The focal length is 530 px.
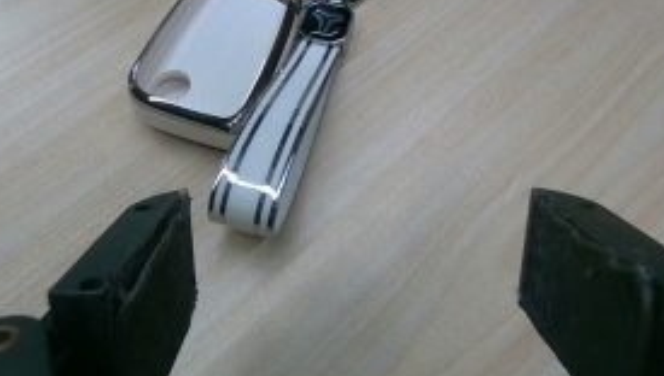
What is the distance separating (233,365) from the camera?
129mm

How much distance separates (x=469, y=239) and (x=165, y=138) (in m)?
0.095

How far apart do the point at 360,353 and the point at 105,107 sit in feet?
0.358

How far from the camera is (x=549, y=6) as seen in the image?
18.9cm

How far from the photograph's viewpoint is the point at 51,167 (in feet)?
0.504

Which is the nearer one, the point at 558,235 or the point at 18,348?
the point at 18,348

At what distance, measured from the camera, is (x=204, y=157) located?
0.156m

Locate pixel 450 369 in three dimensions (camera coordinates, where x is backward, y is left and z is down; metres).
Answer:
(-0.129, -0.029, 0.045)

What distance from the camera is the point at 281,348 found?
0.429 ft

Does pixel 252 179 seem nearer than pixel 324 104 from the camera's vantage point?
Yes

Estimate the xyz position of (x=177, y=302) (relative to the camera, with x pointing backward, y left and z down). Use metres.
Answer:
(-0.089, 0.026, 0.019)

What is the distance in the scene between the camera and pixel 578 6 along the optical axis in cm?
18.9

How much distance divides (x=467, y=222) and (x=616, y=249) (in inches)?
2.91

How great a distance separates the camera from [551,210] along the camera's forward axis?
0.291 ft

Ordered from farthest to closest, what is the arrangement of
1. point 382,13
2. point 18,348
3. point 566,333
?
point 382,13
point 566,333
point 18,348

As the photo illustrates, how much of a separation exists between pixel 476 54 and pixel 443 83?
18 millimetres

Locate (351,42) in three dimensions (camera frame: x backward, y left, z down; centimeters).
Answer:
(-18.0, -0.6, -5.0)

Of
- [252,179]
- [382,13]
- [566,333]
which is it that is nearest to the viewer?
[566,333]

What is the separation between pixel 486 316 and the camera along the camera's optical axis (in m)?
0.136

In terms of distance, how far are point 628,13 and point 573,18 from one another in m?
0.021

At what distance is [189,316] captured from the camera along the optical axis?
0.096 metres

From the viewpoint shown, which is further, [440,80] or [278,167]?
[440,80]

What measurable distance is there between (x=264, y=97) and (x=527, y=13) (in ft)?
0.340
